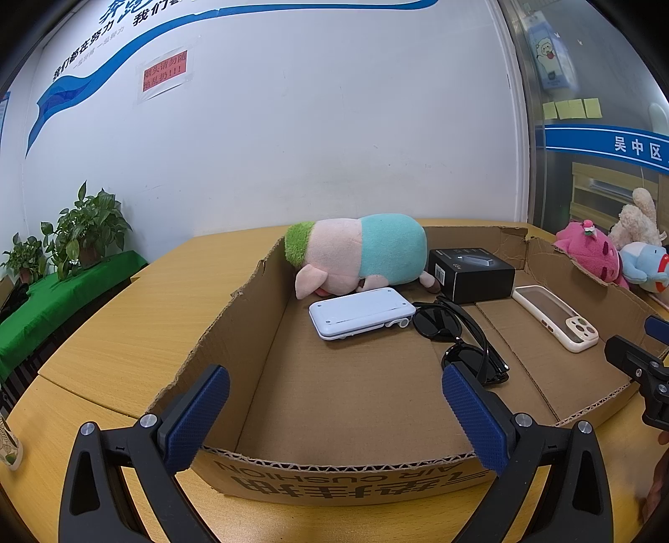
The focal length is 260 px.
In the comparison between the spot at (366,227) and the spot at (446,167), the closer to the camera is the spot at (366,227).
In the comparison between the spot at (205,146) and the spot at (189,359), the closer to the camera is the spot at (189,359).
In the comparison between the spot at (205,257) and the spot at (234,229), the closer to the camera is the spot at (205,257).
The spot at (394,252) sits 30.2 centimeters from the camera.
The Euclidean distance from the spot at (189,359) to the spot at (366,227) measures 25.0 centimeters.
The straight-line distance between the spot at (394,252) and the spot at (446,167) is 69.6 centimeters.
